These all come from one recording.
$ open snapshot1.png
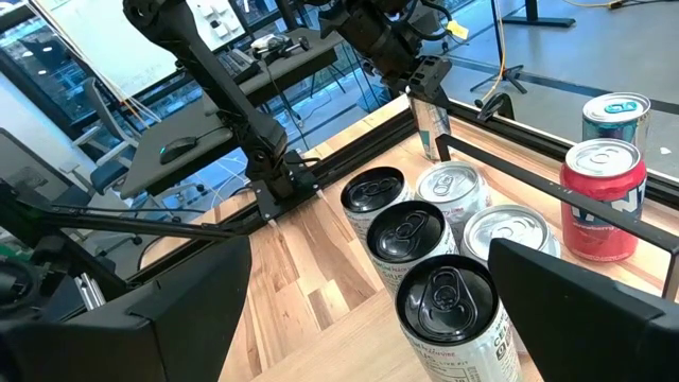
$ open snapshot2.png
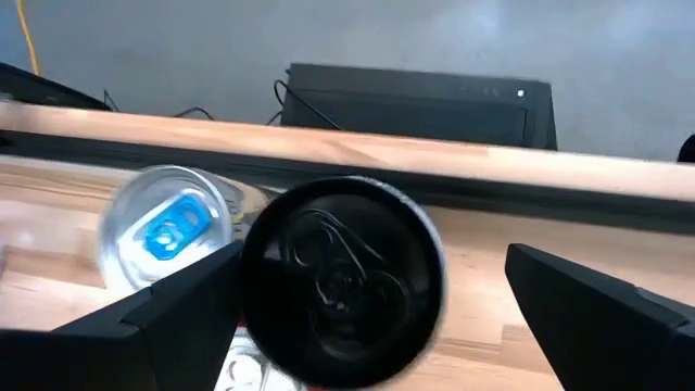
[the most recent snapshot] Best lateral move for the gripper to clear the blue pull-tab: right.
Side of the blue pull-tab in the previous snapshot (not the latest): right.
